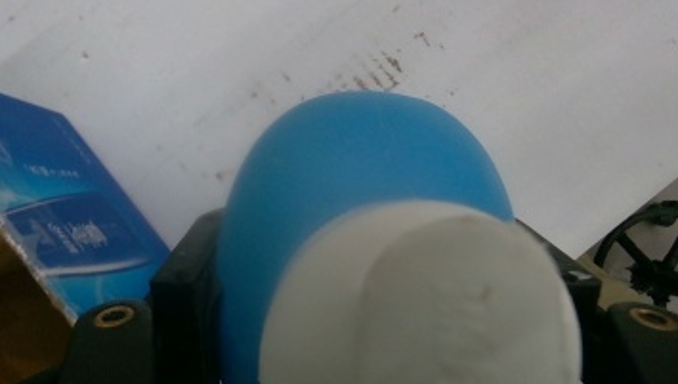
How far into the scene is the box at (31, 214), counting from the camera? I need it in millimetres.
~210 millimeters
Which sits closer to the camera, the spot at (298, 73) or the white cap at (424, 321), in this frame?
The white cap at (424, 321)
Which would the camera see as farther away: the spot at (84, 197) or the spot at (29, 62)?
The spot at (29, 62)
